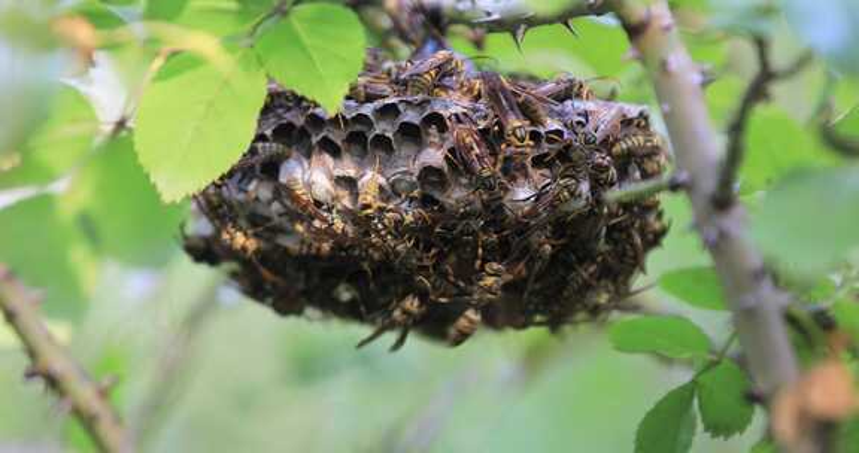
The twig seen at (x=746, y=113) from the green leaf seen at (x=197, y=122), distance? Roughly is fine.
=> 13 cm
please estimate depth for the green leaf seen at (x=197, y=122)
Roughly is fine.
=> 36 cm
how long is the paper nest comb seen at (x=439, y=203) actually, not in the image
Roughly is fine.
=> 11 cm
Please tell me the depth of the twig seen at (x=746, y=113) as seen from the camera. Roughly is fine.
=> 28 cm
